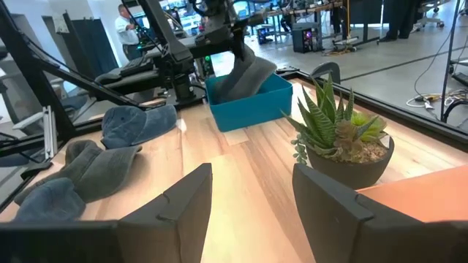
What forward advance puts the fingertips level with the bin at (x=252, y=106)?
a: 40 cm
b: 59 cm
a

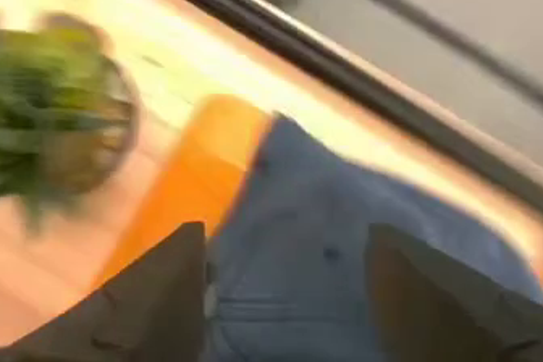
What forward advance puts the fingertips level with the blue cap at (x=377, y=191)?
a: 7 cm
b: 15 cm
b

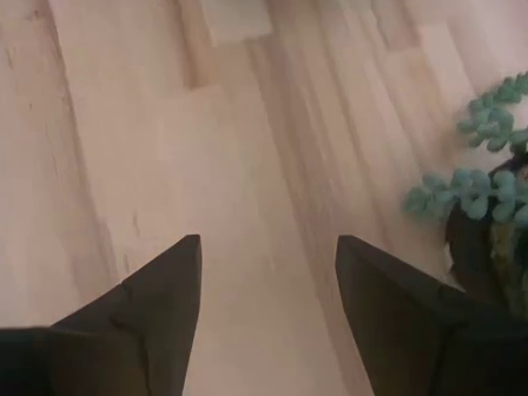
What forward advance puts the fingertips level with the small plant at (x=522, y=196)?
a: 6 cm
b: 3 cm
a

